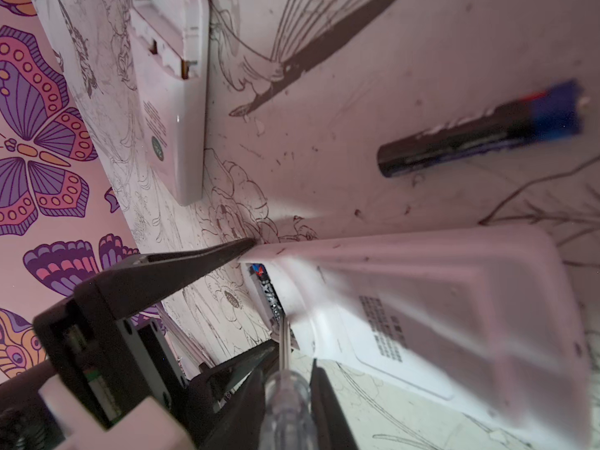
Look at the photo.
**Question:** How much distance lies between the point at (522, 216) and the loose black battery at (485, 130), point to point?
a) 9 centimeters
b) 6 centimeters
c) 2 centimeters
d) 4 centimeters
**Answer:** c

**Question:** How much distance lies between the point at (76, 98) and the point at (268, 142), point to point?
a) 98 centimeters
b) 154 centimeters
c) 62 centimeters
d) 40 centimeters
**Answer:** d

**Question:** How much distance lies between the point at (426, 375) and the point at (551, 165), point to point?
a) 14 centimeters
b) 7 centimeters
c) 27 centimeters
d) 3 centimeters
**Answer:** b

